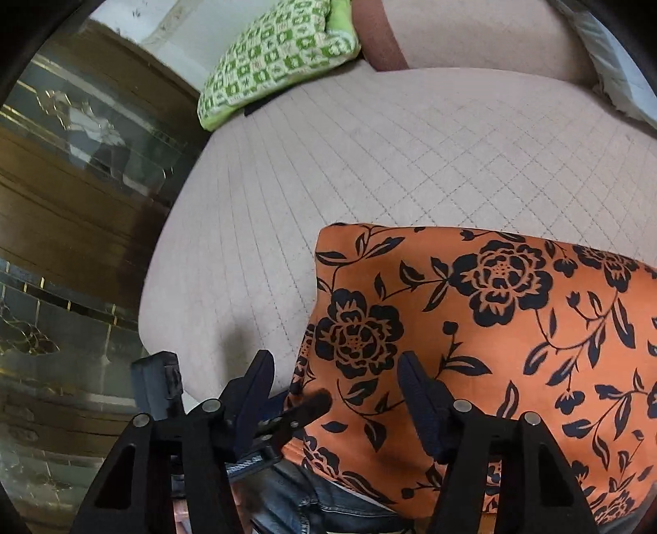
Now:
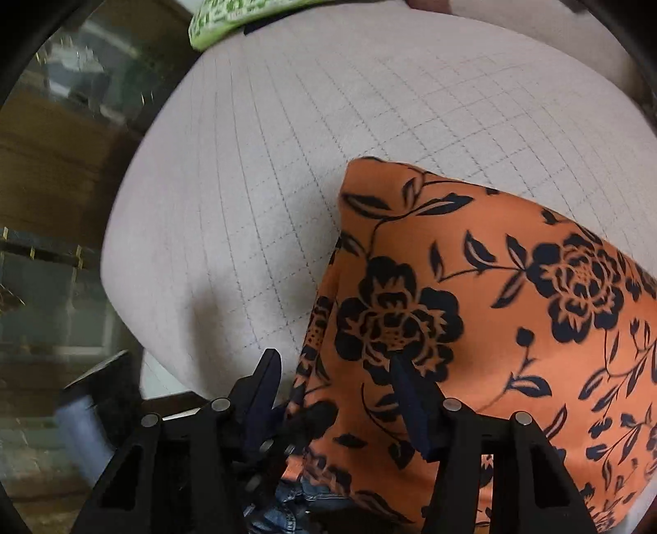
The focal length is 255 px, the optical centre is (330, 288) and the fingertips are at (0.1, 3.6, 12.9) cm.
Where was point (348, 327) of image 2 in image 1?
[322, 336]
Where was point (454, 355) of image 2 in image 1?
[398, 349]
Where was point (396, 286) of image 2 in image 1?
[352, 306]
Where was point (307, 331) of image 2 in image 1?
[300, 347]
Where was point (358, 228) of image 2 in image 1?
[324, 273]
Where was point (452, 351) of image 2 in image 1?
[396, 346]
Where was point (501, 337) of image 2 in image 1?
[432, 331]
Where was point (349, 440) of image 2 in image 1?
[334, 426]
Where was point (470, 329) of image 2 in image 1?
[409, 329]
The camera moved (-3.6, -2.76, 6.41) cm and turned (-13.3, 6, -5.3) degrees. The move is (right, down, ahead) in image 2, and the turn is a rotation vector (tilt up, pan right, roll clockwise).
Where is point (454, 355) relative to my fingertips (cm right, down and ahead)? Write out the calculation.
In image 1: (398, 349)
Lens distortion: too large to triangulate
Estimated depth ≈ 12.6 cm
Right of the camera ≈ 6.9 cm
Down from the camera ≈ 3.7 cm
From the fingertips = (right, down, depth) − fingertips = (6.9, 3.7, 12.6) − (0.1, 3.6, 12.9) = (6.8, 0.1, -0.3) cm
Between the fingers? no
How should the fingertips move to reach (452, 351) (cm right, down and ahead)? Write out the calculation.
In image 1: (396, 346)
Lens distortion: too large to triangulate
Estimated depth ≈ 12.7 cm
Right of the camera ≈ 6.8 cm
Down from the camera ≈ 3.5 cm
From the fingertips = (right, down, depth) − fingertips = (6.8, 3.5, 12.7) − (0.1, 3.6, 12.9) = (6.7, -0.1, -0.2) cm
Between the fingers? no
